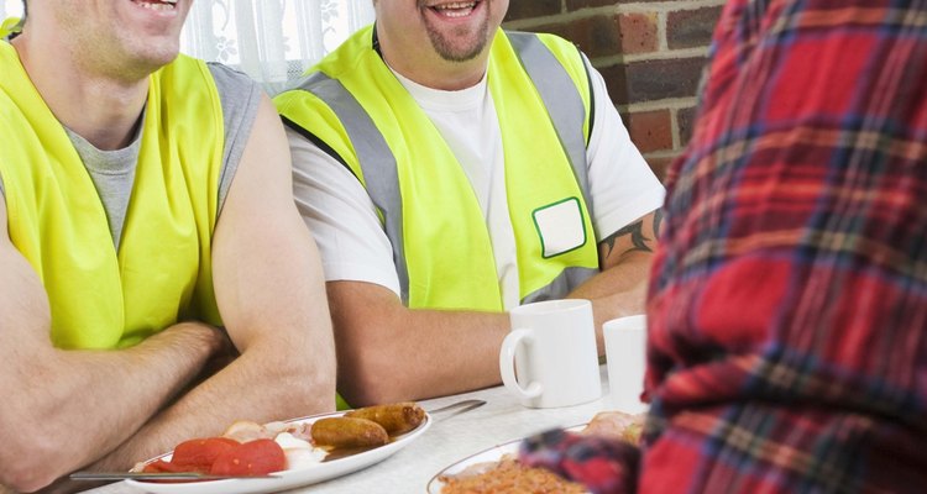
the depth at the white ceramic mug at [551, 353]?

1747 mm

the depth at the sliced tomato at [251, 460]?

1545 mm

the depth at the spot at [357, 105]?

2250 mm

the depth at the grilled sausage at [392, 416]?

1641 mm

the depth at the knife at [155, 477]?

1549 mm

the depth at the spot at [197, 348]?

1948 mm

